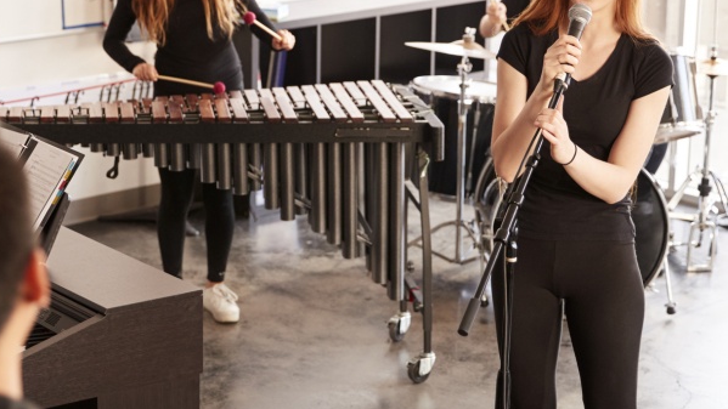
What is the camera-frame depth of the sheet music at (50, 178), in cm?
268.6
